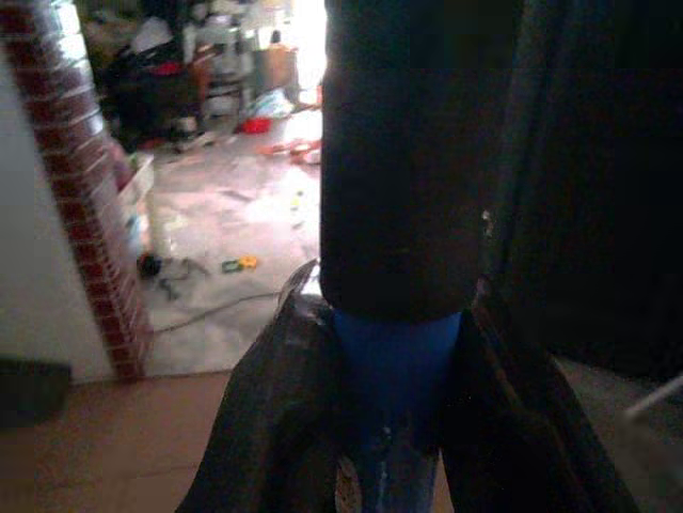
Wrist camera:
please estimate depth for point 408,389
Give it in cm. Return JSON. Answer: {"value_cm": 6.8}
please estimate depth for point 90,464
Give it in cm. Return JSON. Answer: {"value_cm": 81.7}
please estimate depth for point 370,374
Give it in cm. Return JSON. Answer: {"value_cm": 6.8}
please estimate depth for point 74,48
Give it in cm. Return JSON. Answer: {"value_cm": 77.8}
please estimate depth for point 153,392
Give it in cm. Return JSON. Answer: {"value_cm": 95.3}
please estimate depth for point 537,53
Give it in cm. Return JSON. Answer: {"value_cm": 82.9}
